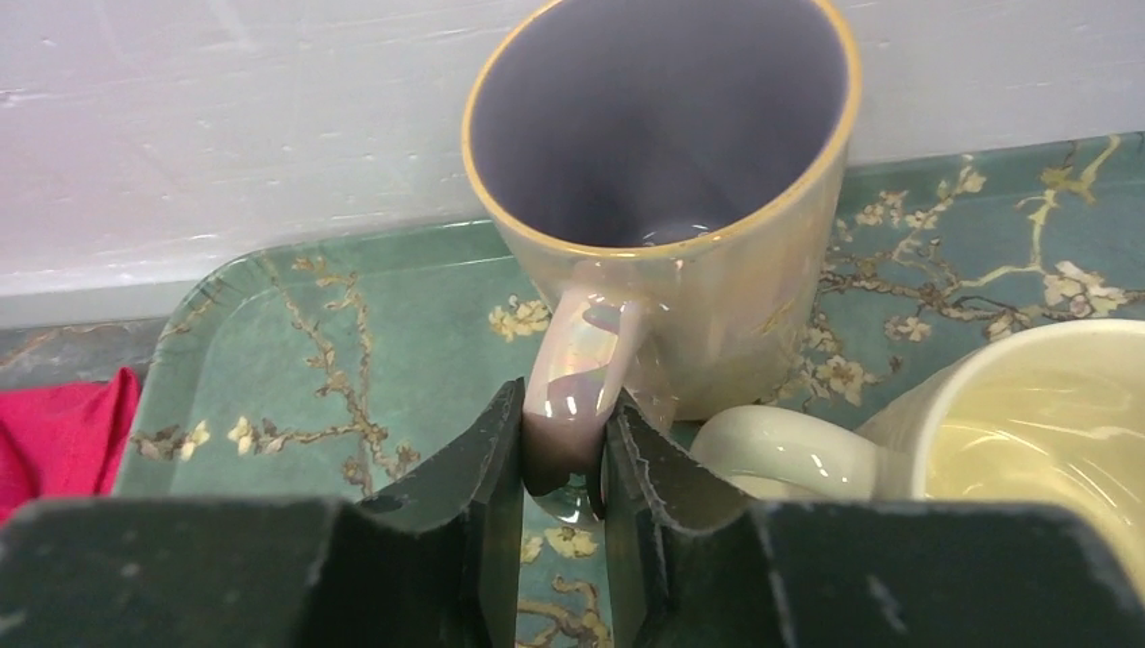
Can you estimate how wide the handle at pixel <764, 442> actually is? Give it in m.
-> 0.016 m
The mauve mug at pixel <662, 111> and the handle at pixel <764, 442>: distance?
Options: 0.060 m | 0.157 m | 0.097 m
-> 0.097 m
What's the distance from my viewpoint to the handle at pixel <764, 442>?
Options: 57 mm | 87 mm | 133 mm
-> 133 mm
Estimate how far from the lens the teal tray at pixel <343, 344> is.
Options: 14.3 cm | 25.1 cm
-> 25.1 cm
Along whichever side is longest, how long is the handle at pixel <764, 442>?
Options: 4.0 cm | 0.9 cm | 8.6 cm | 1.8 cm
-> 4.0 cm
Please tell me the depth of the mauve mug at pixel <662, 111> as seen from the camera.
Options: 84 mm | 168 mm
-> 168 mm
